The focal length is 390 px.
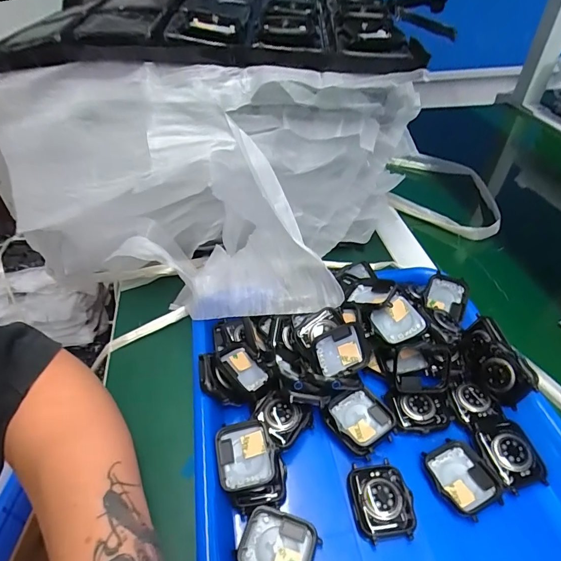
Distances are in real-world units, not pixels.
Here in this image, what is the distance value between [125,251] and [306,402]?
0.194 metres

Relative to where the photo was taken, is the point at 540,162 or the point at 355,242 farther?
the point at 540,162

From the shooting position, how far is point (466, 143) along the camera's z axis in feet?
3.054

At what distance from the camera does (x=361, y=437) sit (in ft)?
0.898

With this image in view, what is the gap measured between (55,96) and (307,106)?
206mm

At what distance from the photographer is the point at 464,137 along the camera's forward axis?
917mm

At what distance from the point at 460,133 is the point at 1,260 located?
1.068 meters

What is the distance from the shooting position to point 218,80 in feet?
0.978

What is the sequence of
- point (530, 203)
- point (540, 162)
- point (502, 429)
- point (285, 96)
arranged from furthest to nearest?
point (530, 203)
point (540, 162)
point (285, 96)
point (502, 429)

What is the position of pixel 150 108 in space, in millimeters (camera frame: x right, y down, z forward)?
(-101, -132, 312)

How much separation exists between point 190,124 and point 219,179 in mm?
43

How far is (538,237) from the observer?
125.7 centimetres

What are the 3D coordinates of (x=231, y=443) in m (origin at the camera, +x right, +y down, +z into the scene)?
(-0.034, 0.113, 0.267)

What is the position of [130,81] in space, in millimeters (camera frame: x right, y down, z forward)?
(-112, -149, 304)

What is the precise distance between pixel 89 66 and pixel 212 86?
10.0cm

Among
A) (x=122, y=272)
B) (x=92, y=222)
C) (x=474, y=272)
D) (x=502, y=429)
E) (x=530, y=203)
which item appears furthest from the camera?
(x=530, y=203)

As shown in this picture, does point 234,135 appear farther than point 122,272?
No

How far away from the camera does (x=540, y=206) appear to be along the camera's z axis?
1.176 metres

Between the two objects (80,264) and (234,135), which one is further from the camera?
(80,264)

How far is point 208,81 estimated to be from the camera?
0.297 m

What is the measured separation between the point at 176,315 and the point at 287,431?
0.165 meters

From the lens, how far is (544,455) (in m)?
0.265

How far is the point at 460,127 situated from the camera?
0.909 meters
